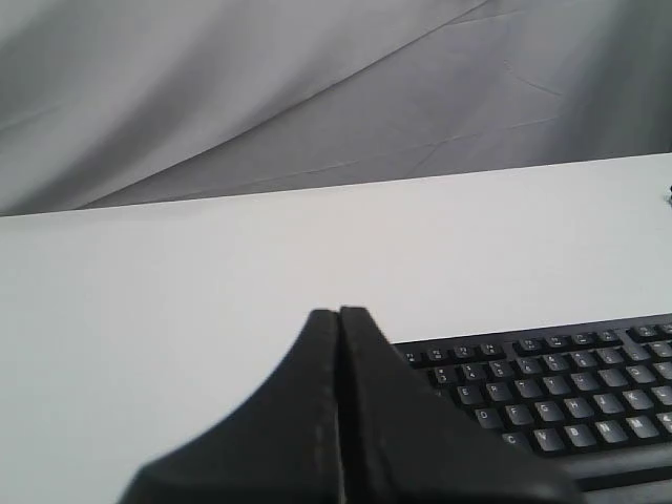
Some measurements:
Shift needed to aim at the keyboard at x=568, y=393, excluding any forward motion, in mm? Answer in a sentence.
Correction is 146 mm right and 140 mm down.
How far must I push the gripper forward so the fingertips line up with the keyboard at x=568, y=393, in mm? Tell me briefly.
Approx. 170 mm.
